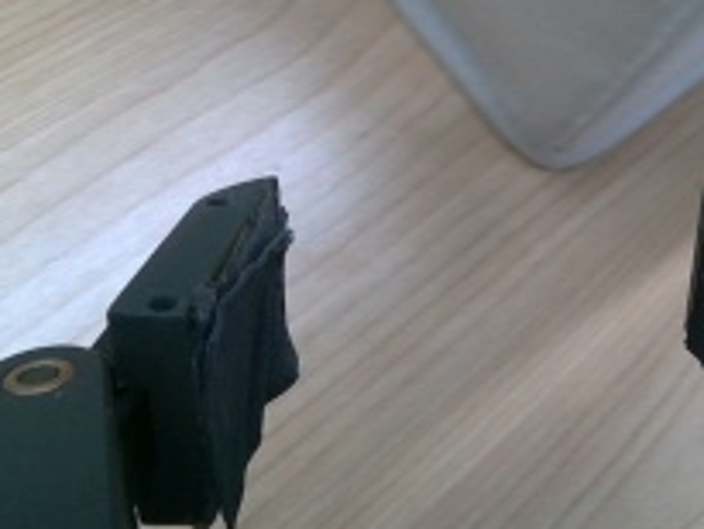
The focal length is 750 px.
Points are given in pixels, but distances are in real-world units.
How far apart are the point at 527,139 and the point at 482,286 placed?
3.2 cm

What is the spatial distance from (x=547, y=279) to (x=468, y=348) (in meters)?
0.02

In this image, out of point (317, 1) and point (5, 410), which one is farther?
point (317, 1)

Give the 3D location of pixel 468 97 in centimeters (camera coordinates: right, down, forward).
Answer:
(2.6, -3.7, 16.0)

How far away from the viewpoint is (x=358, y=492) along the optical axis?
0.14 metres

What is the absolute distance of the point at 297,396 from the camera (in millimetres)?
145

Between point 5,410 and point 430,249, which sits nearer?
point 5,410

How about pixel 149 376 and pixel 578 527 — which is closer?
pixel 149 376

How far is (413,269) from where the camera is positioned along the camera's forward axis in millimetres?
152

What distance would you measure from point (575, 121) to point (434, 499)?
0.08 meters

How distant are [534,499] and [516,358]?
0.089 feet

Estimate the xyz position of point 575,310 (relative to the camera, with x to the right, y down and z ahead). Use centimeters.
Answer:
(4.7, 1.0, 15.3)

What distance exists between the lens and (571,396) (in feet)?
0.49

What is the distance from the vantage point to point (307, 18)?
0.528 ft

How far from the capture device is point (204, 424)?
76 mm

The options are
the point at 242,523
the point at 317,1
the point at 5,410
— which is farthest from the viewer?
the point at 317,1

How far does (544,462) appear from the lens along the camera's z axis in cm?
14.6

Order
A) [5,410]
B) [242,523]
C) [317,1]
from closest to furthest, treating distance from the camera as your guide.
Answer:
[5,410] < [242,523] < [317,1]

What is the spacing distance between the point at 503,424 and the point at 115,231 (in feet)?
0.28

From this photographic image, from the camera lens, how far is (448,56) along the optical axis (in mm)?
158

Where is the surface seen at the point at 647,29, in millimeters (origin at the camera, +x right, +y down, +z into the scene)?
(42, -34, 102)

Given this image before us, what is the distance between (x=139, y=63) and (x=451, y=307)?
82mm

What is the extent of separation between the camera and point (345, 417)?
0.477 ft
